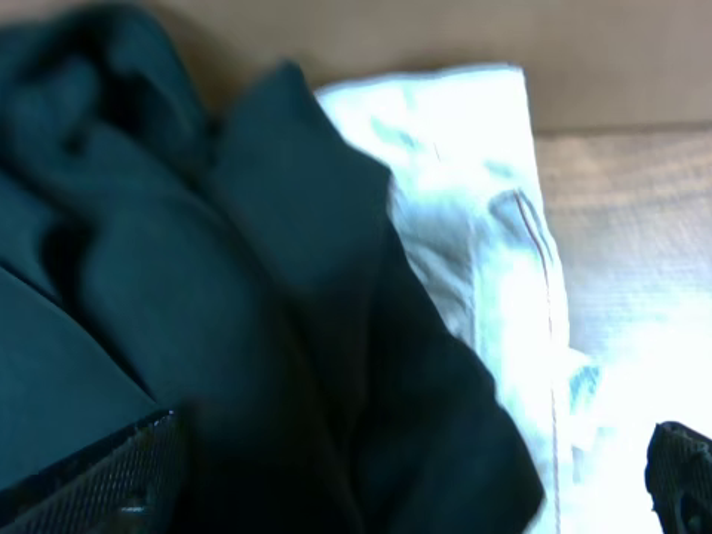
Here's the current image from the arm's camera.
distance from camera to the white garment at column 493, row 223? 18.9 cm
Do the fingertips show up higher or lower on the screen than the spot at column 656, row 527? higher
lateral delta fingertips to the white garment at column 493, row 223 2.9 cm right
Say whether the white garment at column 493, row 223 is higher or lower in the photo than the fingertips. higher
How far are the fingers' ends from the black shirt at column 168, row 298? 9.3 cm
